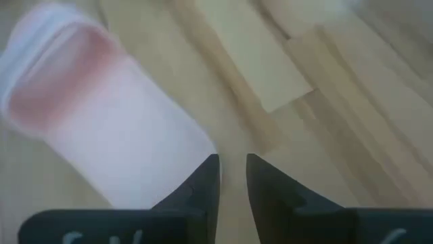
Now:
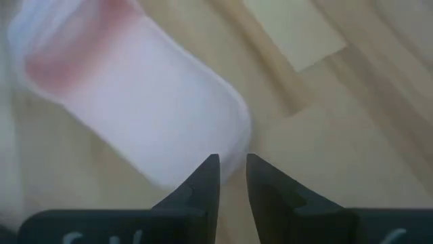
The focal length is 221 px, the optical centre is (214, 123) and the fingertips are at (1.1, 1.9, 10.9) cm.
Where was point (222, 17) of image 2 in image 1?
[203, 58]
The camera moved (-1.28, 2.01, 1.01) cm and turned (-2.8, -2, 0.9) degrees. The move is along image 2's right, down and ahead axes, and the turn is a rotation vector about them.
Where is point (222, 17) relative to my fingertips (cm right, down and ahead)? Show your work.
Same point in image 1: (203, 58)
Lens distortion: small
Corrected for the turn = (203, 58) rotated by (2.8, 2, -0.9) degrees = (209, 46)
Disparity in y = 46 − 17 = 29 px
Pixels from centre = 46 − 123 = -77 px
Depth = (focal length × move down − pixels from centre × move ahead) / disparity = (221 × 2.01 − (-77) × 1.01) / 29 = (444.21 − (-77.77)) / 29 = 521.98 / 29 = 18.0 cm
Right of the camera = (x − centre x) × depth / focal length = (222 − 214) × 18.0 / 221 = 0.7 cm
Down from the camera = (y − centre y) × depth / focal length = (17 − 123) × 18.0 / 221 = -8.6 cm
From the fingertips = (right, down, depth) − fingertips = (0.7, -8.6, 18.0) − (1.1, 1.9, 10.9) = (-0.4, -10.5, 7.1) cm
Would the fingertips close on that exact spot? no
